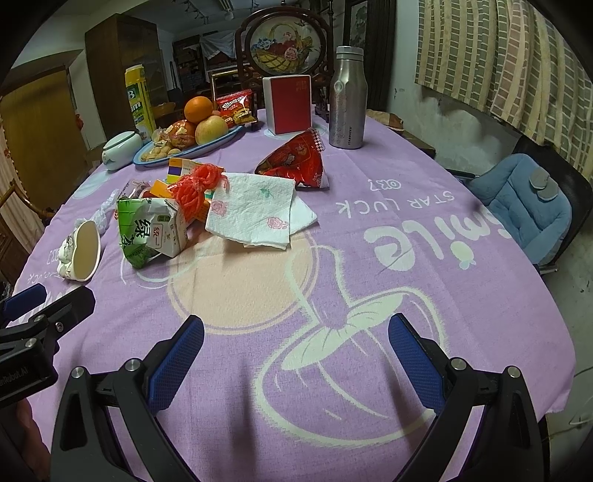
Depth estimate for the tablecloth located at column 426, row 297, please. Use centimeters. Roughly 18.3 cm.
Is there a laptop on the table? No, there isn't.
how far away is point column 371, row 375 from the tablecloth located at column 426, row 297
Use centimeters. Roughly 9.1 cm.
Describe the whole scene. A black gripper with blue pads reaches over a table with a purple cloth. On the table are a plate of fruit and snacks, a metal bottle, a red box, a tipped cup, crumpled packaging and a patterned napkin. Behind it are a carved wooden chair, a curtain and a chair with a blue cushion.
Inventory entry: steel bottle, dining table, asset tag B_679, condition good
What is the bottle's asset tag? B_679
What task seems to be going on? A gripper seems to be tidying up the clutter on a table.
